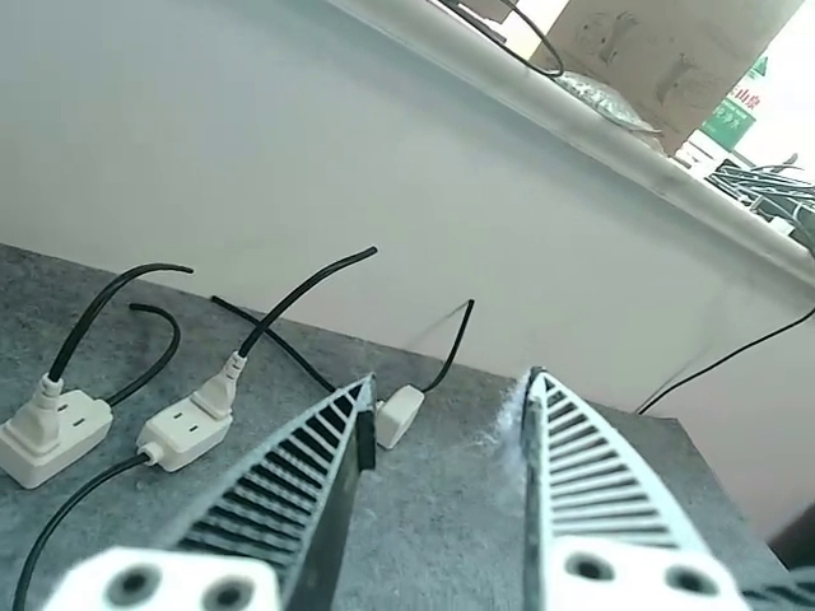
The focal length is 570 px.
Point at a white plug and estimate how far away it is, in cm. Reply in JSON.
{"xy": [32, 451], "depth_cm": 24.3}
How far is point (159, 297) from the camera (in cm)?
36.1
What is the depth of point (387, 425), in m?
0.361
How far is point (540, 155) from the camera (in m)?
0.483
